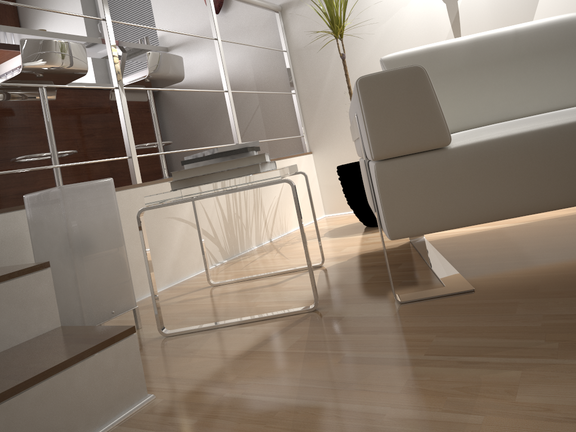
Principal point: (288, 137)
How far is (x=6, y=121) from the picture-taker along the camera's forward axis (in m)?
2.93

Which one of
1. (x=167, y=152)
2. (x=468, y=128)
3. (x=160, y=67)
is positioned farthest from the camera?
(x=160, y=67)

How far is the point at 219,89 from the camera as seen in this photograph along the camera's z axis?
3749 millimetres

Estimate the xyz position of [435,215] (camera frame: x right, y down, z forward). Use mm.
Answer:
(336, 177, 1121)

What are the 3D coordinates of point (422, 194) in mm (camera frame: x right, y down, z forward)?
(306, 132, 1125)

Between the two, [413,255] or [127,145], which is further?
[127,145]

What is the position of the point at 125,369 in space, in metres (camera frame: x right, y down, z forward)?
(-0.32, 0.45, 0.97)

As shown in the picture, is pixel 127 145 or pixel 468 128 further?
pixel 127 145

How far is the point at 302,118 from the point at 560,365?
266 cm

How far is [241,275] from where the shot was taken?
201 centimetres

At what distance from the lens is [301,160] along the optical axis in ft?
10.6

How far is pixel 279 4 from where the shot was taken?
3.44 m

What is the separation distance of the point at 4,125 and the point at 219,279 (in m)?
1.78

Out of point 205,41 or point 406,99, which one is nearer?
point 406,99

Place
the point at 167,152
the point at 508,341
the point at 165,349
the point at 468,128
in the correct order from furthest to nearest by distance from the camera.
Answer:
the point at 167,152
the point at 468,128
the point at 165,349
the point at 508,341

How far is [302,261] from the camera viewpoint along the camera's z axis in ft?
6.70

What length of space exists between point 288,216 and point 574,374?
225 centimetres

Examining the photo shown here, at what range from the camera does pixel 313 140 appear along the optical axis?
337 cm

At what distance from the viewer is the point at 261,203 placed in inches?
108

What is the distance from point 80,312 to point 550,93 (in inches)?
64.5

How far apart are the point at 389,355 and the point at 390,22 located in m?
2.40

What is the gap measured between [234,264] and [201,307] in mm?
642

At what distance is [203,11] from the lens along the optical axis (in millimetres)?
3779
